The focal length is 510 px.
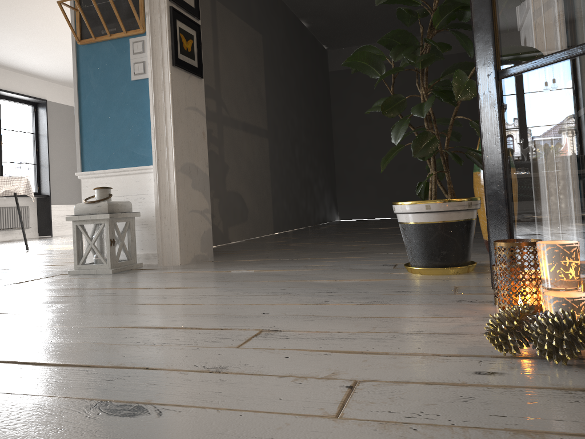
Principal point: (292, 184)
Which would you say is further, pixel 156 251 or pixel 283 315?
pixel 156 251

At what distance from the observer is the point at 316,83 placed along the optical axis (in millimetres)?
7997

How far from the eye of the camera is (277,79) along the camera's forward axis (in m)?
6.20

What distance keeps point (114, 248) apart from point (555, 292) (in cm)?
229

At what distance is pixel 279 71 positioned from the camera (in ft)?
20.6

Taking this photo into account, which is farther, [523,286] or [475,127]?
[475,127]

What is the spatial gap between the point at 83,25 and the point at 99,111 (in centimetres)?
56

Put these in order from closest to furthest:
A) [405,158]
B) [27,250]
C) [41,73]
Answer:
[27,250] < [405,158] < [41,73]

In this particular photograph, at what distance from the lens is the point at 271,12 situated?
6168 mm

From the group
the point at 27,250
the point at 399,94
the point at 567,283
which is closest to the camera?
the point at 567,283

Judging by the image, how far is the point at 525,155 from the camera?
1.45m

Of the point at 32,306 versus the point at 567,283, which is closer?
the point at 567,283

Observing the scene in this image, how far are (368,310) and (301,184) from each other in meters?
5.46

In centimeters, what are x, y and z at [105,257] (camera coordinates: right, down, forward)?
(-102, 40, 276)

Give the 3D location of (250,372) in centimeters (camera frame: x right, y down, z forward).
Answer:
(-8, 35, 95)

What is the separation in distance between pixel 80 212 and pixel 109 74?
2.97 feet

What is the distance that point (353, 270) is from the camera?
228 centimetres

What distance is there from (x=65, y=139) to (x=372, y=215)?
6291 millimetres

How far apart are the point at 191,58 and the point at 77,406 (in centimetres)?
267

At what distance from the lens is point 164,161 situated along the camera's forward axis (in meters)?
2.97

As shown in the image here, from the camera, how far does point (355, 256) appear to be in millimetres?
2807

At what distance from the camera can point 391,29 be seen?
26.3 ft

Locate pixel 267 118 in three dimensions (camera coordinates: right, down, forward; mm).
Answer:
(-284, -763, 5771)
